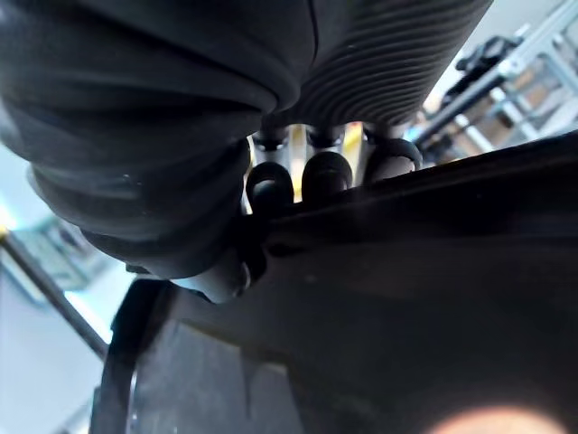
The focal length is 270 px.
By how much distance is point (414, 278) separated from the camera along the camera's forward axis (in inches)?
3.01

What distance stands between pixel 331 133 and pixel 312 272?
58 mm

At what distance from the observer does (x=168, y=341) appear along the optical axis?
6.09 inches

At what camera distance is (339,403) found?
82 millimetres

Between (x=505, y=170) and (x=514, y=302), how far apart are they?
0.099 feet

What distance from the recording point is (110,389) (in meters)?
0.18

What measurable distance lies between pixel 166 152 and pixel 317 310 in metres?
0.07

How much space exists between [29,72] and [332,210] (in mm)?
72

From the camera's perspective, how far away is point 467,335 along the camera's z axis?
0.217ft

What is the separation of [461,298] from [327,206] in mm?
43

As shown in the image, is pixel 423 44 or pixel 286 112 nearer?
pixel 423 44

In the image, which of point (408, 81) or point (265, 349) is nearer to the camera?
point (408, 81)

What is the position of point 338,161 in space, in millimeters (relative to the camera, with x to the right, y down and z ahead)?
(23, -27, 110)

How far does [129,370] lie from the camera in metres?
0.18

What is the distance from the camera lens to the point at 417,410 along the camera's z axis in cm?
6.9

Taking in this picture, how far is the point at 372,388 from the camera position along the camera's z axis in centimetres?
7.7

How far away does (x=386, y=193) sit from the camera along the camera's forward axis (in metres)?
0.07

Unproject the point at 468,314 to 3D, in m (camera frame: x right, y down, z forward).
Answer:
(0.046, 0.021, 0.067)

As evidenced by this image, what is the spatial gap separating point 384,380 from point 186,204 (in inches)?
2.77

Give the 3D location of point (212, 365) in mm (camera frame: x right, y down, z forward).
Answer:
(-31, 62, 124)
